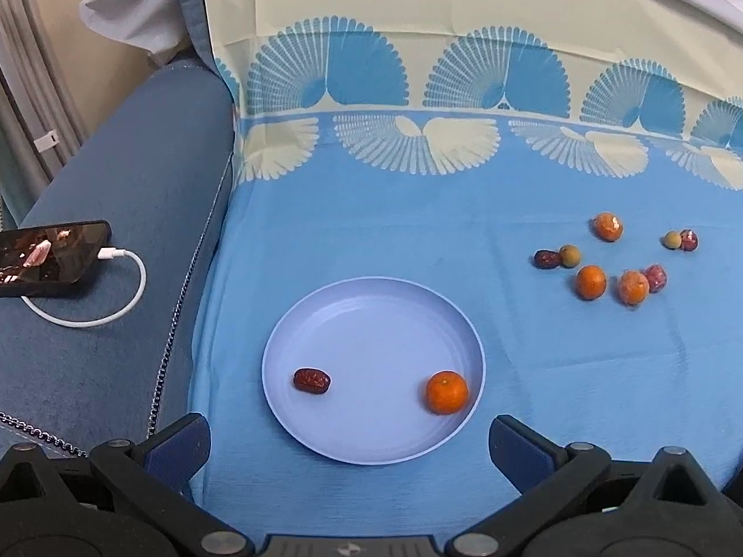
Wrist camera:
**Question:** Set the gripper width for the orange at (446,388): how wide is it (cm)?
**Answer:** Best guess: 4cm.

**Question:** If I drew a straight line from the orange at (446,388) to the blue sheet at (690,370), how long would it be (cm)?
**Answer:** That's roughly 29cm.

